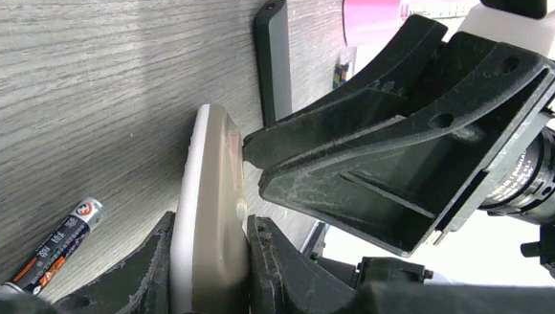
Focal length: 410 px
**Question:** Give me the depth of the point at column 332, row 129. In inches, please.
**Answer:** 9 inches

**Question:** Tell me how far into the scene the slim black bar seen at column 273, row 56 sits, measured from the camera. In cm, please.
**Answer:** 27 centimeters

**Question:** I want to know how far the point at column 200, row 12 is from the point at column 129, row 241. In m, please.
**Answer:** 0.11 meters

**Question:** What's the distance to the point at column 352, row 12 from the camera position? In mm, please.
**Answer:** 529 millimeters

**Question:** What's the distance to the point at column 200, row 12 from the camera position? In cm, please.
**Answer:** 20 centimeters

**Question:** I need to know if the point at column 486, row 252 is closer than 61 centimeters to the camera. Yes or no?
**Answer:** No

